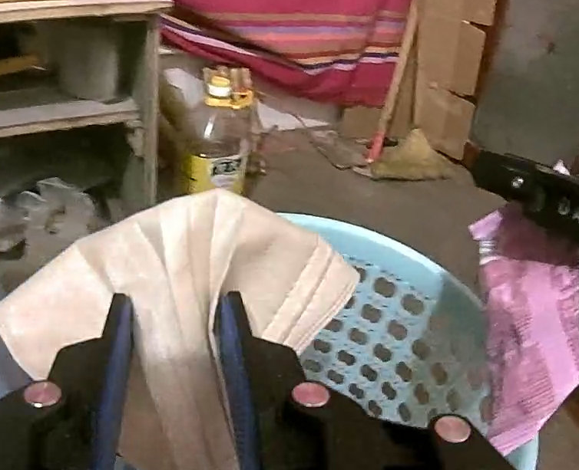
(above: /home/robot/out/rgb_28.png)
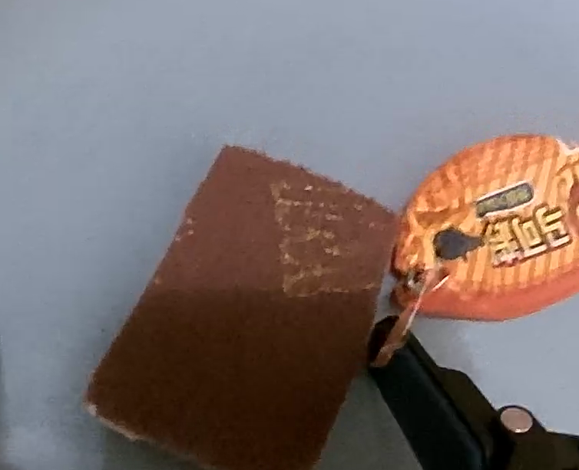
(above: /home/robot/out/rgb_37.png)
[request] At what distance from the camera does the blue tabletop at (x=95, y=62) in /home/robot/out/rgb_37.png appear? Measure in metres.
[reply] about 0.157 m
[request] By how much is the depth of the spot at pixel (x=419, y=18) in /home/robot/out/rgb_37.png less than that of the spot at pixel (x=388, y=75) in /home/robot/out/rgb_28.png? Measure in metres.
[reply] 1.320 m
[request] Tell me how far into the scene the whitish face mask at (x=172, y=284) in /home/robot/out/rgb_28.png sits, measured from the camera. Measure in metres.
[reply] about 0.125 m
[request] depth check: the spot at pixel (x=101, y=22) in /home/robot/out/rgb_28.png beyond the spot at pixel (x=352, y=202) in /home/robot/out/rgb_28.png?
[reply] nope
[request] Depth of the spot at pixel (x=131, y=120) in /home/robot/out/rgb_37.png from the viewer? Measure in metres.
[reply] about 0.147 m
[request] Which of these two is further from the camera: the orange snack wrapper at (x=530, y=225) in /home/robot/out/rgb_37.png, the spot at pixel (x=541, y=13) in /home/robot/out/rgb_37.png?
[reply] the spot at pixel (x=541, y=13) in /home/robot/out/rgb_37.png
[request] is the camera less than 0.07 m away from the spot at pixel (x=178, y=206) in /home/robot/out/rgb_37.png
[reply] nope
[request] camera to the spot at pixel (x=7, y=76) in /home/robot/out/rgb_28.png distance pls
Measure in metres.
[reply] about 0.726 m
